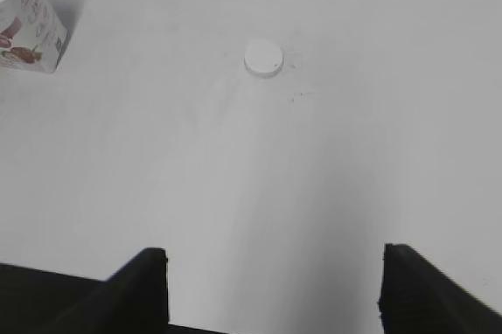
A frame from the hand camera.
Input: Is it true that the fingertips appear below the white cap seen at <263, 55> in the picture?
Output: Yes.
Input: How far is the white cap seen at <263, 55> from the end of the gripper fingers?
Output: 338 millimeters, roughly.
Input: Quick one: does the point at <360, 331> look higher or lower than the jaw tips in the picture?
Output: In the picture, the point at <360, 331> appears lower than the jaw tips.
